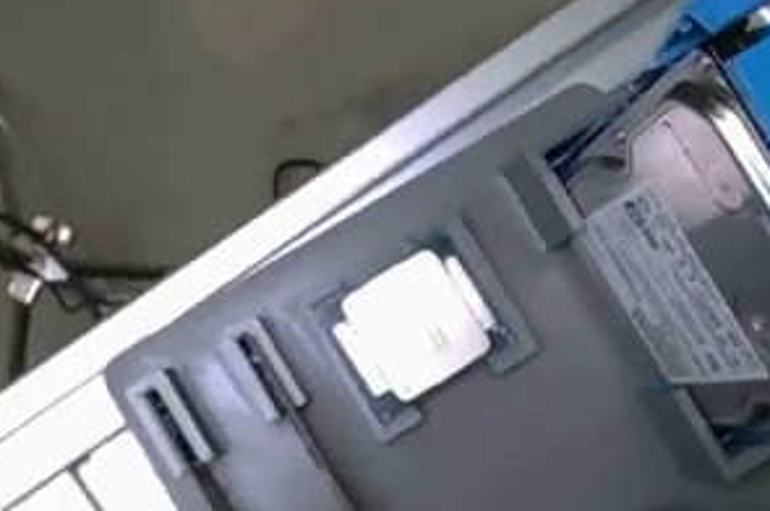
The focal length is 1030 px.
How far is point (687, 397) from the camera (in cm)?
33.0
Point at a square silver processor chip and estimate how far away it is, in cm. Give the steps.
Pixel: (416, 324)
Endpoints: (353, 364), (475, 288)
Apparent span = sqrt((475 - 353)^2 + (364 - 288)^2) = 144 px
True span ≈ 5.0 cm
Distance = focal length * true span / apparent span = 1030 * 5.0 / 144 = 35.8 cm
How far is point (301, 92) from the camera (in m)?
1.213
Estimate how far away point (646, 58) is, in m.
0.380
